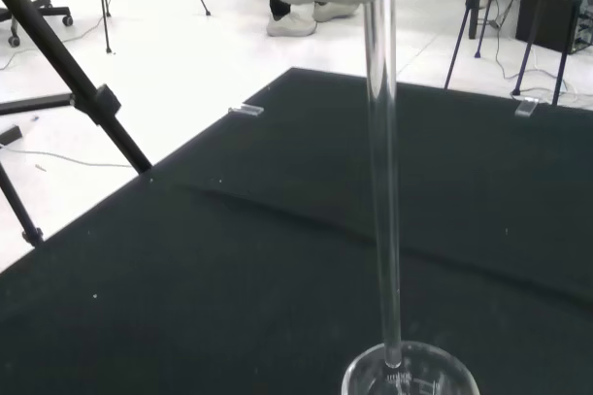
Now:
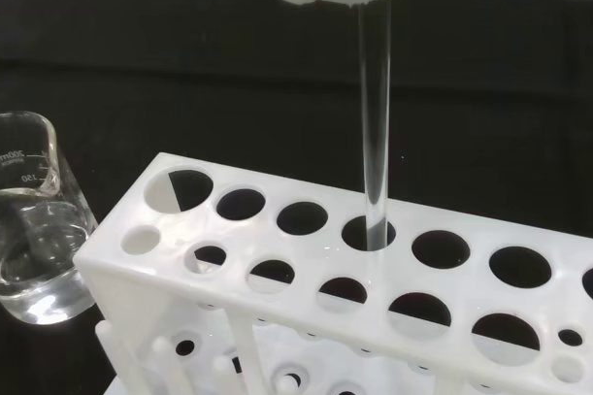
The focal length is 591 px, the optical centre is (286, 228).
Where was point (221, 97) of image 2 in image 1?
[539, 307]
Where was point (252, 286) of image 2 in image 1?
out of view
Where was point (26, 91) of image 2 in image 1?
[338, 257]
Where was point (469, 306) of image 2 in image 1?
out of view
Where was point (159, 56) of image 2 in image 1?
[464, 244]
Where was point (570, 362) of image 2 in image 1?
out of view
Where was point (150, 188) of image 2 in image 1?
out of view
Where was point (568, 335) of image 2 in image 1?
out of view
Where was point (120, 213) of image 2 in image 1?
out of view
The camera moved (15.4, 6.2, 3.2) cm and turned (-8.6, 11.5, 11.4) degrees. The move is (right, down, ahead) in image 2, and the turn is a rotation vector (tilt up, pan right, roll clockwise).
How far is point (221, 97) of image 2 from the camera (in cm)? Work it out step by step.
In image 1: (539, 307)
Lens distortion: small
Corrected for the turn = (539, 307) rotated by (8.6, -11.5, -11.4) degrees = (409, 179)
Parallax in x = 409 - 221 = 188 px
Pixels from centre = 409 - 286 = 123 px
Depth = (focal length · move right - pixels from centre · move ahead) / parallax = (591 · 15.4 - 123 · 3.2) / 188 = (9101.4 - 393.6) / 188 = 8707.8 / 188 = 46.3 cm
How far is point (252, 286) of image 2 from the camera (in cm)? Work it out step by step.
In image 1: out of view, so can't triangulate
Estimated depth ≈ 22.7 cm
